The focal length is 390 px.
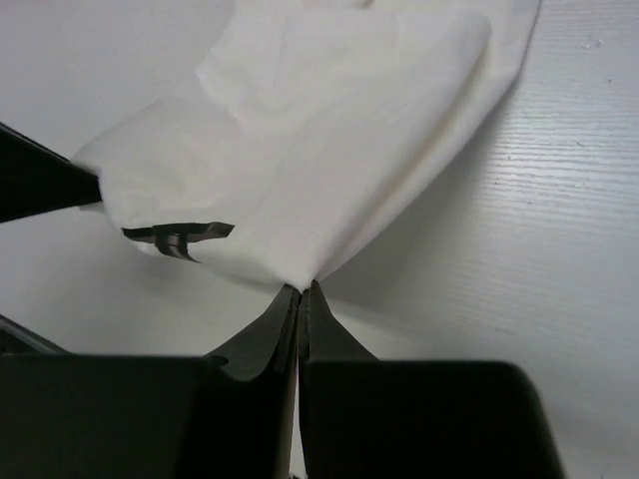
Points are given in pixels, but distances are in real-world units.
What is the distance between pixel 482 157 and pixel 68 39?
49.5 cm

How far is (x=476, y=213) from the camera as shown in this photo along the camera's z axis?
0.250 metres

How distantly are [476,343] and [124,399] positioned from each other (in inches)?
9.88

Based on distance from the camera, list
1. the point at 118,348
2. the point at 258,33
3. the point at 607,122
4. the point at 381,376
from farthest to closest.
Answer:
1. the point at 118,348
2. the point at 258,33
3. the point at 607,122
4. the point at 381,376

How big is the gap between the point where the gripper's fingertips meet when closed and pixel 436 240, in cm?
14.2

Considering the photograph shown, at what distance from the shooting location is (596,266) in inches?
8.66

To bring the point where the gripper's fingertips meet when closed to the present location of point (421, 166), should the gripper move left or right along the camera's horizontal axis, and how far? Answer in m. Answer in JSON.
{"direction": "right", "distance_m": 0.067}

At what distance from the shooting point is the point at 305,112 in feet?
0.937

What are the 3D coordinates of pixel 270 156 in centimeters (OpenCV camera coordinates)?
(-3.6, -6.5, 28.3)

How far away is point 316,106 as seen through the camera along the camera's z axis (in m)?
0.283

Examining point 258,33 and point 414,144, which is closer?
point 414,144

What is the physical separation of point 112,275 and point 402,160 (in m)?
0.338

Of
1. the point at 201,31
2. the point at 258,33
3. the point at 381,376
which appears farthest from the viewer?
the point at 201,31

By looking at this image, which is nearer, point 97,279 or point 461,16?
point 461,16

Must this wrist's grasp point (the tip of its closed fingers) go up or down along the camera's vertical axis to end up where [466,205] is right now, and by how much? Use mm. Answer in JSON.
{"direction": "up", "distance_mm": 43}

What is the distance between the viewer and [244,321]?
1.092 feet

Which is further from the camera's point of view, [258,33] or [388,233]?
[258,33]

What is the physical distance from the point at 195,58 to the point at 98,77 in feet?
0.487

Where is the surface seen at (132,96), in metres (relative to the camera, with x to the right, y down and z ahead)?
(-0.196, -0.156, 0.405)

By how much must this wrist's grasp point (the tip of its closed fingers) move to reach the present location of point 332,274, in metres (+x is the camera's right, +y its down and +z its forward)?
(0.016, 0.006, 0.147)

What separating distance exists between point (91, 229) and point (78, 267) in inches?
1.97

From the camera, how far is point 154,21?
1.292ft

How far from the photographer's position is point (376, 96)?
258 mm

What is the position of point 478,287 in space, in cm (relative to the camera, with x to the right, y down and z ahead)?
(10.1, 2.7, 24.8)

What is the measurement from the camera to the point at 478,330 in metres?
0.248

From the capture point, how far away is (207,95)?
0.333 m

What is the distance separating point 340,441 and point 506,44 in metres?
0.278
